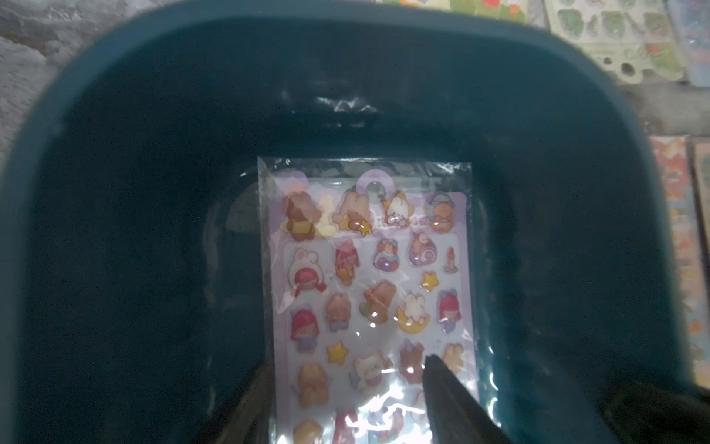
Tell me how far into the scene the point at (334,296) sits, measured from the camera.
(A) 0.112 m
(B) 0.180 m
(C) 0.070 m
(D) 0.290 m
(A)
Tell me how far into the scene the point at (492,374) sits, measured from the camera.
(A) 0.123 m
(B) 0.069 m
(A)
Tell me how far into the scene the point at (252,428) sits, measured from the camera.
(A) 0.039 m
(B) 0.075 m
(B)
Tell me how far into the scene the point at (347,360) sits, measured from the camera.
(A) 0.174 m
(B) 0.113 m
(B)
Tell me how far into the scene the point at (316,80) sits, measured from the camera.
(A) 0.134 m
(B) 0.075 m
(B)
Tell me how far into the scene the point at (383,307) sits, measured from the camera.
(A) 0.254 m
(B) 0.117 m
(B)
